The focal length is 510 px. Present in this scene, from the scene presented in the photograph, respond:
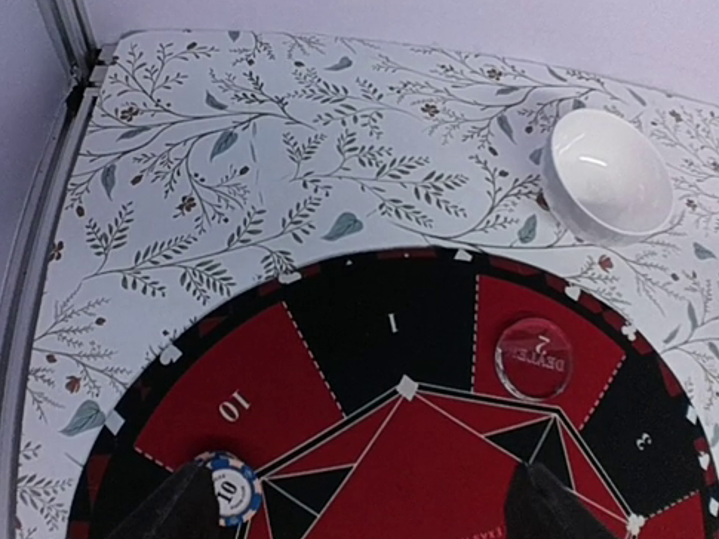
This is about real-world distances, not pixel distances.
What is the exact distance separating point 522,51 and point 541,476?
474 millimetres

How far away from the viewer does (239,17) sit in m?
0.416

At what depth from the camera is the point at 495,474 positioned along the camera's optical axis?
30.9cm

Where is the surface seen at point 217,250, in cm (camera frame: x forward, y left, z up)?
(34.4, 9.9, 1.2)

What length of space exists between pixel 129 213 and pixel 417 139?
0.236 m

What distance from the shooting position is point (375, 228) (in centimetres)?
36.9

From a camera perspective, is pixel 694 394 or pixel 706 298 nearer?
pixel 694 394

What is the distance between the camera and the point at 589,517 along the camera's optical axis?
7.1 centimetres

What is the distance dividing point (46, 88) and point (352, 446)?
406 mm

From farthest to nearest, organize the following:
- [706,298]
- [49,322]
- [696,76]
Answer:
[696,76], [706,298], [49,322]

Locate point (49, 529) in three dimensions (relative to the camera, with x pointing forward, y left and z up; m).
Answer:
(0.252, 0.195, -0.169)

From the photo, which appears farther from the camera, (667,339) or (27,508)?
(667,339)

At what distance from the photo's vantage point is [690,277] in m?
0.399

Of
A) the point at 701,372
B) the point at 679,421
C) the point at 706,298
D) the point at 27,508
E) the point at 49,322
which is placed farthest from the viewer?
the point at 706,298

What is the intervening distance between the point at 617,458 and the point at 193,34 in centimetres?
50.9

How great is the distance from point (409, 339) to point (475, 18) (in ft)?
0.999

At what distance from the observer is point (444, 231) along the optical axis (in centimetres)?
37.7

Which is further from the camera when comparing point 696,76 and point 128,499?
point 696,76

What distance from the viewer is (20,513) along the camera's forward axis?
25.1cm

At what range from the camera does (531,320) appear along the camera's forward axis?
355mm

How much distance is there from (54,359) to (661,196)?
467mm

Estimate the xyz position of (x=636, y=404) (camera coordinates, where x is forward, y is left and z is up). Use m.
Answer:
(0.341, -0.213, -0.107)

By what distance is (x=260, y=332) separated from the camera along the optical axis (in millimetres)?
325
